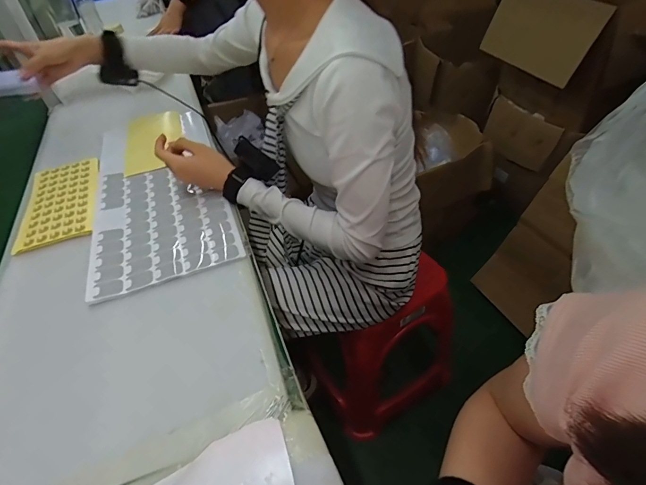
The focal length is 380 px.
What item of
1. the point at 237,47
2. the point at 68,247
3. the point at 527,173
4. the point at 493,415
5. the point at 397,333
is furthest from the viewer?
the point at 527,173

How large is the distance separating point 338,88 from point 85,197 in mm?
454

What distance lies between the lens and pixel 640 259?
0.414m

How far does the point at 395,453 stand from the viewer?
3.330ft

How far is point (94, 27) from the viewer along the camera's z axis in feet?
4.446

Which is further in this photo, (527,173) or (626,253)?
(527,173)

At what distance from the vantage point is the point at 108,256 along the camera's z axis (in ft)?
1.673

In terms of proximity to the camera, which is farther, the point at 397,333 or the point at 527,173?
the point at 527,173

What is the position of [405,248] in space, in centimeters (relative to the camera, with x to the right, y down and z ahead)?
(14.6, 1.1, 66.6)

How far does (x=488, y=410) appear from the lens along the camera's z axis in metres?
0.355

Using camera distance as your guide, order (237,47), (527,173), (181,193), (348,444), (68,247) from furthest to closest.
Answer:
(527,173)
(348,444)
(237,47)
(181,193)
(68,247)

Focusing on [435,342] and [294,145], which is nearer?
[294,145]

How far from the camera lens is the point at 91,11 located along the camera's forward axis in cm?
133.2

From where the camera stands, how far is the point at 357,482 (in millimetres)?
935

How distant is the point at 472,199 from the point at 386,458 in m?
1.030

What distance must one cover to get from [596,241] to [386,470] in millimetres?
837

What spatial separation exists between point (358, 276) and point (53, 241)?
0.474 m

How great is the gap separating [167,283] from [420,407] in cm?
85.0

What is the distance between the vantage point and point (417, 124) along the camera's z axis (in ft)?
5.381

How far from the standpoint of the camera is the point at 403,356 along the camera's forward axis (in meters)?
1.063

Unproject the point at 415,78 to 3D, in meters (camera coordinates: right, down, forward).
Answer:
(0.487, -0.866, 1.991)

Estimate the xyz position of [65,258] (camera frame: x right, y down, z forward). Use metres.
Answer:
(-0.347, 0.022, 0.509)

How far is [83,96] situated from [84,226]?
1.763 feet
